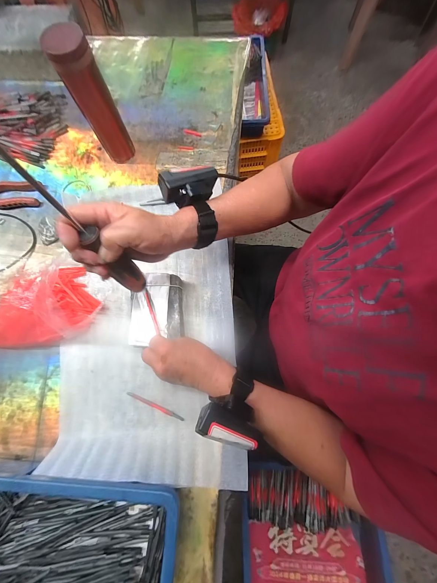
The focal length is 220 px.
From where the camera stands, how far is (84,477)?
0.293 metres

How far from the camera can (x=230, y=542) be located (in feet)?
2.526

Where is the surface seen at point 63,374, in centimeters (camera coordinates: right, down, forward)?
(-26.7, 14.4, 36.8)

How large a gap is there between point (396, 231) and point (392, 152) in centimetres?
6.4

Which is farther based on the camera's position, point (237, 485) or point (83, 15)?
point (83, 15)

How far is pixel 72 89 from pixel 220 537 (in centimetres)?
72.1

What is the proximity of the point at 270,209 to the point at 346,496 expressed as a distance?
338 mm

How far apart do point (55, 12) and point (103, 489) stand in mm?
999

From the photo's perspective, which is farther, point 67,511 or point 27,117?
point 27,117

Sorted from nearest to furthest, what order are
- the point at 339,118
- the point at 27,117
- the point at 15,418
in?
the point at 15,418 → the point at 27,117 → the point at 339,118

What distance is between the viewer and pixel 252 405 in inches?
10.19

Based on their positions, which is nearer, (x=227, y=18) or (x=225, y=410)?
(x=225, y=410)

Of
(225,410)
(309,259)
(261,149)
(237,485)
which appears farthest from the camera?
(261,149)

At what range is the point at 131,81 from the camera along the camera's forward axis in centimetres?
53.3

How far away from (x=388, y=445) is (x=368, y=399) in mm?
42

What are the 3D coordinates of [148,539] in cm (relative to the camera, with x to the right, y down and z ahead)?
(-10.3, 36.4, 31.2)

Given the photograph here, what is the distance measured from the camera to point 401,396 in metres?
0.158

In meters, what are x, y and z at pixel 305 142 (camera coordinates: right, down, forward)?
(0.459, -0.784, 1.161)

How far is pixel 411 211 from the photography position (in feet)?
0.538

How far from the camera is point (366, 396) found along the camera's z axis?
18.5 cm

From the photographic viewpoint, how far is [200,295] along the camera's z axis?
0.396 meters

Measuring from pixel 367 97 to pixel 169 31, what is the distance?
139.9 centimetres

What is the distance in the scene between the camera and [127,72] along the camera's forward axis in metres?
0.540
